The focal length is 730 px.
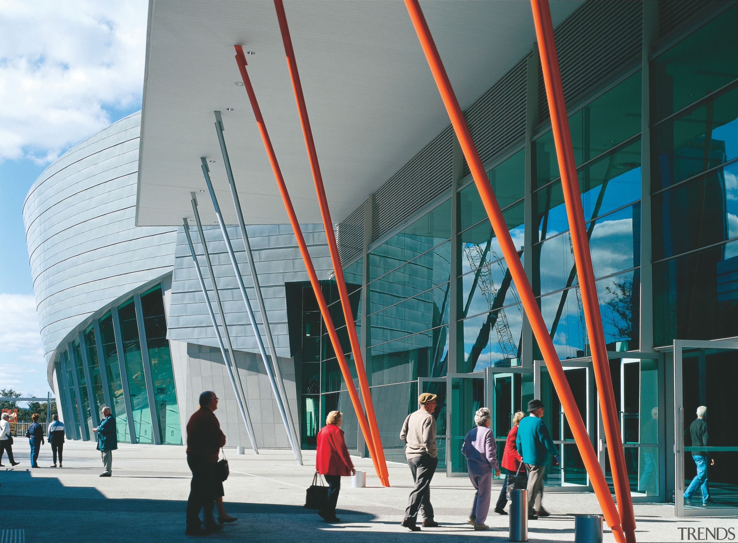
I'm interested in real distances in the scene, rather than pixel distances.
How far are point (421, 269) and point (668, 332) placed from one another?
11.6 meters

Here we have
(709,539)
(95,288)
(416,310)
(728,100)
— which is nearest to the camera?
(709,539)

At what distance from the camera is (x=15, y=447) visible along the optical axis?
132 ft

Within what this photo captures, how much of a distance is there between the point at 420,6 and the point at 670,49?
5.05m

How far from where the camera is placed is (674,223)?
39.1 feet

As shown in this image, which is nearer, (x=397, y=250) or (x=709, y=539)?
(x=709, y=539)

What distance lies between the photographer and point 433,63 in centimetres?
1102

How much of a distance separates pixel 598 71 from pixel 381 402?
50.8 feet

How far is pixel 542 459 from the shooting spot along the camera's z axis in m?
9.80

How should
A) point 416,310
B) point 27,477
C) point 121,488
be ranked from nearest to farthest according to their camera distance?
1. point 121,488
2. point 27,477
3. point 416,310

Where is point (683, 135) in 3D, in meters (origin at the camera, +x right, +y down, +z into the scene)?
(5.07, -2.19, 11.84)

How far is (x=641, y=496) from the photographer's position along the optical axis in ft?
39.0

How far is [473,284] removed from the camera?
1917cm

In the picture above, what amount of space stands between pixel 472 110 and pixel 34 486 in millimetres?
13755

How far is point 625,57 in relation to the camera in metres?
13.3

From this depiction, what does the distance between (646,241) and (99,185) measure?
3817cm

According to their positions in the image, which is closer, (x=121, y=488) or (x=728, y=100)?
(x=728, y=100)

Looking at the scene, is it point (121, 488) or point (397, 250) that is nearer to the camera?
point (121, 488)

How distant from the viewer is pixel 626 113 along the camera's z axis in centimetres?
1334

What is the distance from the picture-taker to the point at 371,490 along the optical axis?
1467cm

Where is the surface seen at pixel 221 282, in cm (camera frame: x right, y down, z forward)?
(-751, 58, 3731)

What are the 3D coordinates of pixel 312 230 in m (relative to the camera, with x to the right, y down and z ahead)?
(-2.79, -2.02, 36.31)

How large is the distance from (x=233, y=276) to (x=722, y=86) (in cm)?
2895
